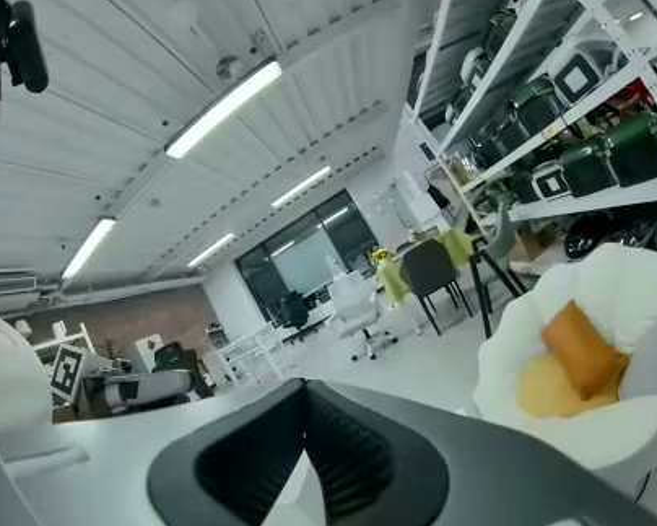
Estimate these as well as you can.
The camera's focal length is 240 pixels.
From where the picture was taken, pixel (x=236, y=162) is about 306 cm away.
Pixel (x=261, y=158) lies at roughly 330 cm from the camera.
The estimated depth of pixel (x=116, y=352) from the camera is 303 cm.
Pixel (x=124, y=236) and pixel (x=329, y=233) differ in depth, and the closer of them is pixel (x=124, y=236).
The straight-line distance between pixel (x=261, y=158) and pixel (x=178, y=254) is 251 cm.
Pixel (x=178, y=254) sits 422 cm from the camera.
